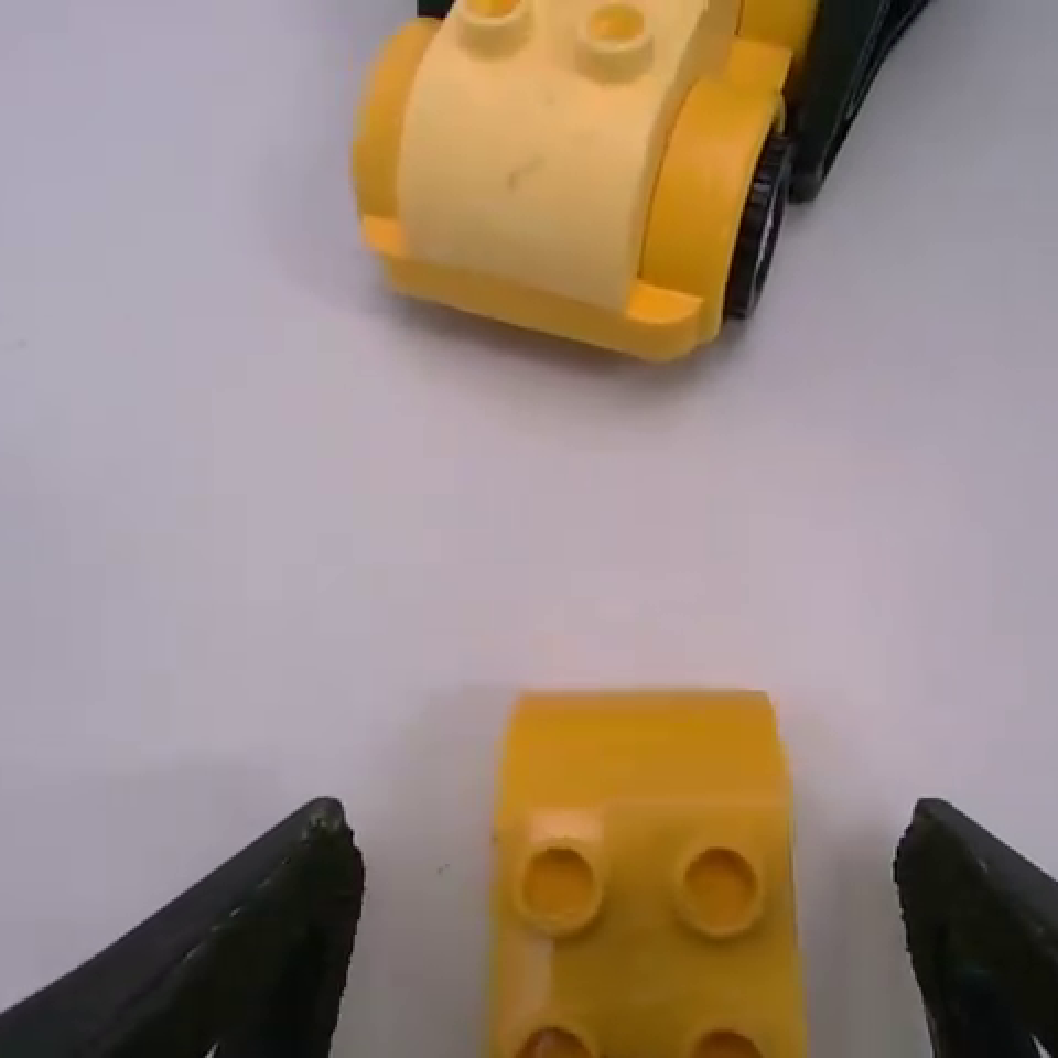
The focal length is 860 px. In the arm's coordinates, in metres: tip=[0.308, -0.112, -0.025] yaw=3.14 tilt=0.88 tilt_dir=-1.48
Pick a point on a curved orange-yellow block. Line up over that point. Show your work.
Curved orange-yellow block: pixel (646, 763)
Where the gripper would land: (622, 849)
Gap right in the picture ≈ 0.004 m
Gap up in the picture ≈ 0.008 m
Picture right, in the arm's axes = (cos(yaw), sin(yaw)) = (cos(3.14), sin(3.14)) = (-1.000, 0.002)
Picture up, in the arm's axes = (-sin(yaw), cos(yaw)) = (-0.002, -1.000)
Move = gap right × picture right + gap up × picture up = 0.004 × (-1.000, 0.002) + 0.008 × (-0.002, -1.000) = (-0.004, -0.008) m
Target = tip + move = (0.308, -0.112) + (-0.004, -0.008) = (0.304, -0.120) m
Distance to move = √((-0.004)² + (-0.008)²) = 0.009 m
Already lined up (within 0.02 m)? 0.009 < 0.02, so yes
